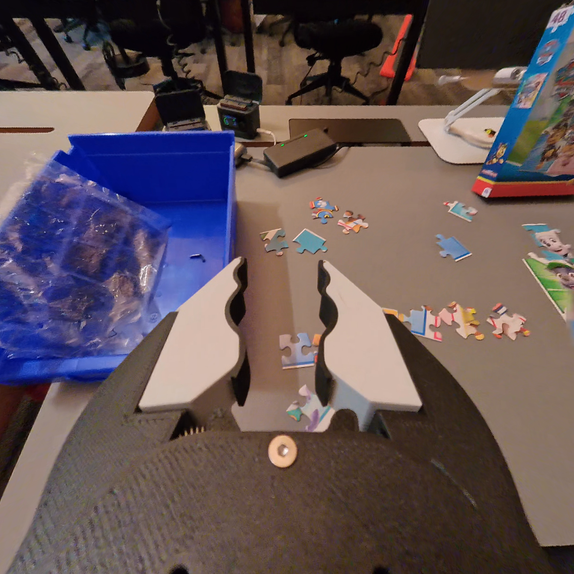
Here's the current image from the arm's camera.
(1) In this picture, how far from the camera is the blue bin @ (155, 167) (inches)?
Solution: about 14 inches
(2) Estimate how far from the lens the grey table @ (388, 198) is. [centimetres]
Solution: about 41 centimetres
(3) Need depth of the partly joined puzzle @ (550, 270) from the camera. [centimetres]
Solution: about 34 centimetres
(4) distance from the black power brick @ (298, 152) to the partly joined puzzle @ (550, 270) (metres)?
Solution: about 0.42 metres
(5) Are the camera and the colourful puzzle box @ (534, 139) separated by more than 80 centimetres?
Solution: no
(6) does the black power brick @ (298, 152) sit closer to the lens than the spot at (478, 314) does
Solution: no
